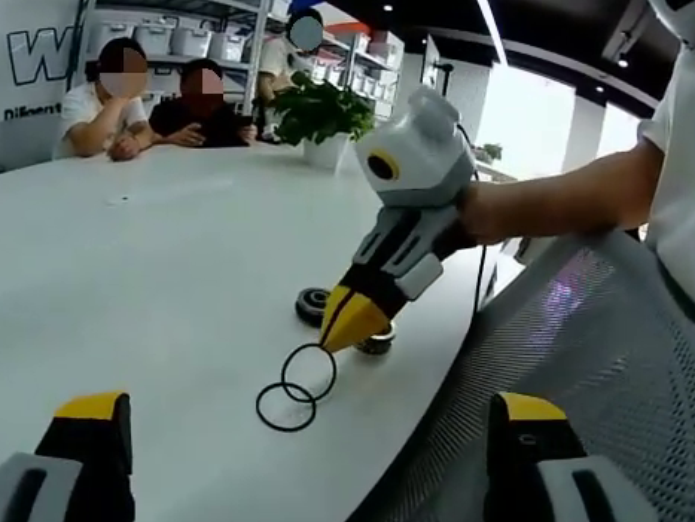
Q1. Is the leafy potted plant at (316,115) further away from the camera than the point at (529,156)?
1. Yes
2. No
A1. 2. No

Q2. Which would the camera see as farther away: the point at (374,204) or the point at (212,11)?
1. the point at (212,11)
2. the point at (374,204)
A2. 1. the point at (212,11)

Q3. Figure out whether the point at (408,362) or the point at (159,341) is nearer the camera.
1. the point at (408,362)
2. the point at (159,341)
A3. 2. the point at (159,341)

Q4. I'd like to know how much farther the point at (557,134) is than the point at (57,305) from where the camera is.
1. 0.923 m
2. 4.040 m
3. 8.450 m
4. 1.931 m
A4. 2. 4.040 m

